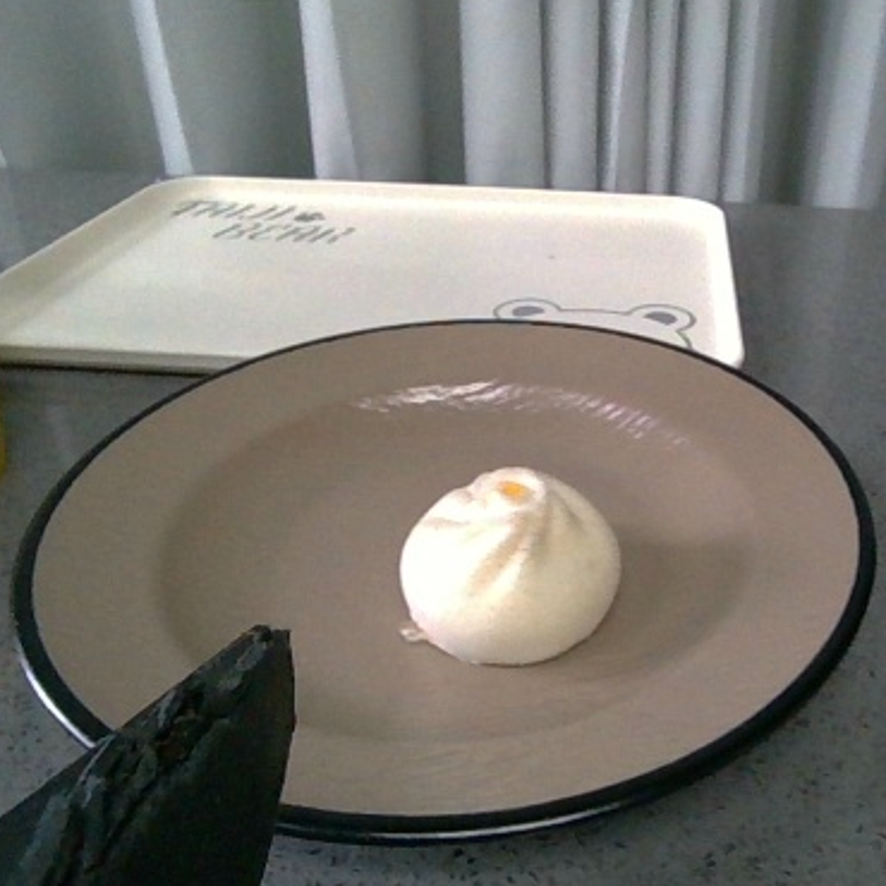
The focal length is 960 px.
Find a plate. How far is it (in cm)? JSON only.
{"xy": [264, 492], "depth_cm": 30.2}
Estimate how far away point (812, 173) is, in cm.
69.3
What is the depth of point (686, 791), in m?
0.238
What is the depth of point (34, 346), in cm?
43.6
